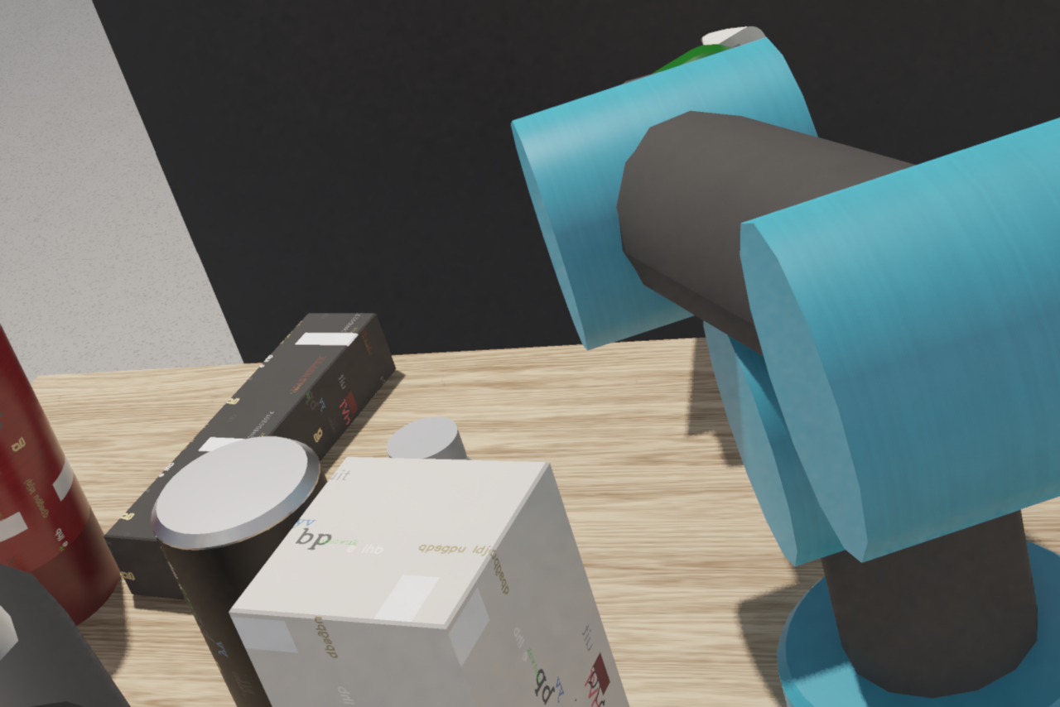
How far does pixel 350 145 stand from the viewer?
122.7 centimetres

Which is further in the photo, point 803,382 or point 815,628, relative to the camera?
point 815,628

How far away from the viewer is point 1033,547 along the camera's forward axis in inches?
27.26

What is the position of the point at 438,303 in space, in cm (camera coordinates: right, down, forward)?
(-6.5, -3.6, 128.1)

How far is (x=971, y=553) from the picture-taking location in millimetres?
609

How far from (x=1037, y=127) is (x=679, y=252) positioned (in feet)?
0.489

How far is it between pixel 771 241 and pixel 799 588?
346 millimetres

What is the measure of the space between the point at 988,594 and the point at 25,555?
0.468 meters

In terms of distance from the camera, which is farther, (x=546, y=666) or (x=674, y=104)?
(x=674, y=104)

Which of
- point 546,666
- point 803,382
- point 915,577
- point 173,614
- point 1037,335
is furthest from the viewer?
point 173,614

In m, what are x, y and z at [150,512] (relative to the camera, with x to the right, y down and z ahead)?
(-0.187, 0.079, 0.885)

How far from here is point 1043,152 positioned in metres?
0.447

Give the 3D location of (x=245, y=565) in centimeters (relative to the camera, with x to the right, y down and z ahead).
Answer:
(-11.5, 8.6, 72.3)

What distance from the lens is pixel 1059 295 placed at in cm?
42.6

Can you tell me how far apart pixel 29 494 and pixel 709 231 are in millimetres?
426

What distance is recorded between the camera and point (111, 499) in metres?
0.983

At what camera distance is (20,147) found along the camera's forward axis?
3.761 meters

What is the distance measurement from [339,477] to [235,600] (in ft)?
0.764

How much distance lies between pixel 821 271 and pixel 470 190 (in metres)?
0.795

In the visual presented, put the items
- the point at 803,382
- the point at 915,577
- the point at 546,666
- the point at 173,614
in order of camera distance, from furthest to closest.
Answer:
the point at 173,614, the point at 915,577, the point at 546,666, the point at 803,382

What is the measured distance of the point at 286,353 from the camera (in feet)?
3.239

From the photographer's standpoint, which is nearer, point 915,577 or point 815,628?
point 915,577

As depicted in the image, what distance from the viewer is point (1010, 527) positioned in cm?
61.9
